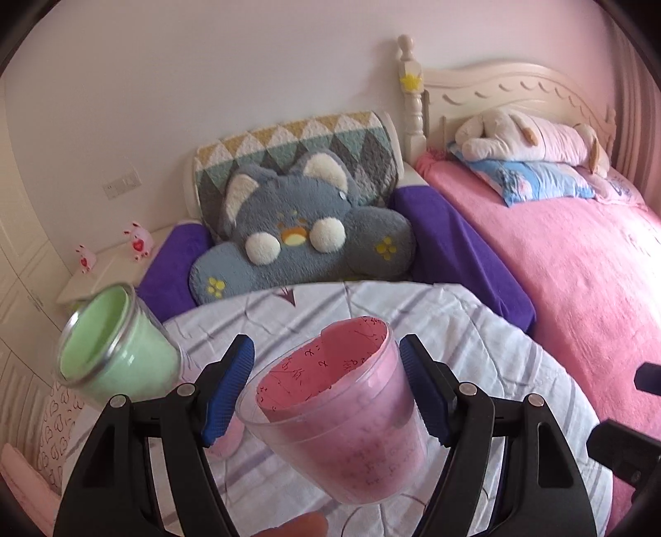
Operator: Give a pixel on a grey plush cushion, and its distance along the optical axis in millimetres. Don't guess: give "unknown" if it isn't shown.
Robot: (301, 231), 676 mm
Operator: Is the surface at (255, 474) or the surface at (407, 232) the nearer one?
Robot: the surface at (255, 474)
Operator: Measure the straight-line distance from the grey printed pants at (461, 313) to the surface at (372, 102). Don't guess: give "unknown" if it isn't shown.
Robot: unknown
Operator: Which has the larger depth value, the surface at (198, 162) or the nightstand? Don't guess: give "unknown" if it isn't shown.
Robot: the nightstand
